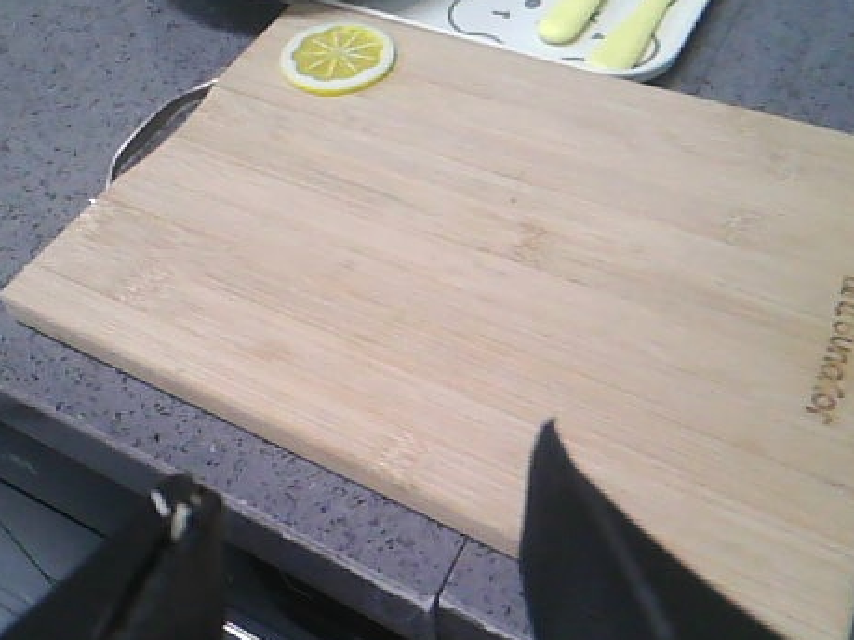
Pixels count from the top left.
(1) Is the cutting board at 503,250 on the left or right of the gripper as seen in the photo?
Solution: Right, no doubt.
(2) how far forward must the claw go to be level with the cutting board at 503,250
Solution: Something like 0.259 m.
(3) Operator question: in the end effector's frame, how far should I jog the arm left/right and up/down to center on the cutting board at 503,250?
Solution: The gripper should go 0.059 m right and 0.048 m down.
